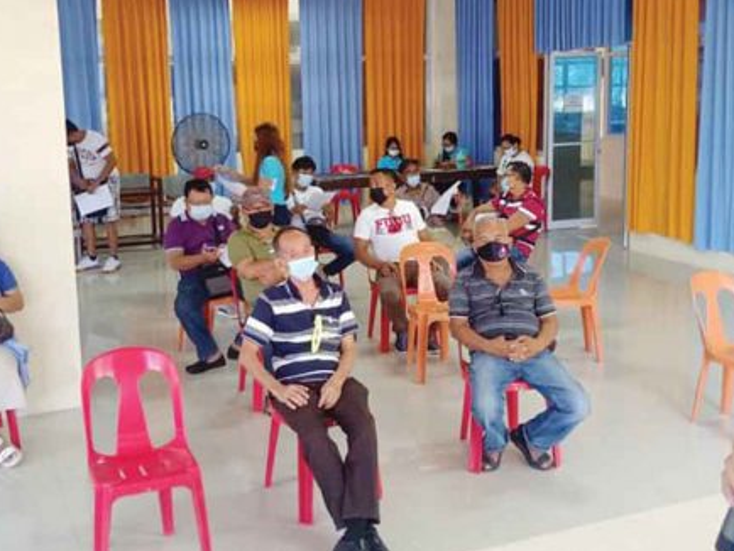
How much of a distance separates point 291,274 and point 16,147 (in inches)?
65.1

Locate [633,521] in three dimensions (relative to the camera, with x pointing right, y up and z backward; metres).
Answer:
(0.93, -0.86, -3.31)

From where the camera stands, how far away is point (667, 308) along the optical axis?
6422 millimetres

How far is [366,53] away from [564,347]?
236 inches

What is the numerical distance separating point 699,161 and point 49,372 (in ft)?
17.6

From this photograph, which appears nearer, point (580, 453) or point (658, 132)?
point (580, 453)

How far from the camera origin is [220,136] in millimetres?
8328

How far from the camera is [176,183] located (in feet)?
30.9

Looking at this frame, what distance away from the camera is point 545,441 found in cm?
376

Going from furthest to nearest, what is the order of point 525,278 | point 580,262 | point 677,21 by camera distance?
point 677,21, point 580,262, point 525,278

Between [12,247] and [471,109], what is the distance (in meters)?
7.11

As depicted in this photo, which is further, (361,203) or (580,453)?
(361,203)

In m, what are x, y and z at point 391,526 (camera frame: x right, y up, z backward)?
(0.09, -0.90, -3.34)

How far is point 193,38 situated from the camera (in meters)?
9.65

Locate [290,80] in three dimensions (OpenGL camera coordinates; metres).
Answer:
(-0.88, 2.22, -10.22)

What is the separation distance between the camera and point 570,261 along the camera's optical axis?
8.08 meters

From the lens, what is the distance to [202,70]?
9.75 m

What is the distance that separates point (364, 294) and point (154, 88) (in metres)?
4.05

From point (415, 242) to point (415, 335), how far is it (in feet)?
1.75

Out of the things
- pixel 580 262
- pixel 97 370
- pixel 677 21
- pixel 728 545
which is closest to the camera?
pixel 728 545

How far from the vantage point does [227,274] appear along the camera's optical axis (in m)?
5.25

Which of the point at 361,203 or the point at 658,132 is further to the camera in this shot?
the point at 361,203

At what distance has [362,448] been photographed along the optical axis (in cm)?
316
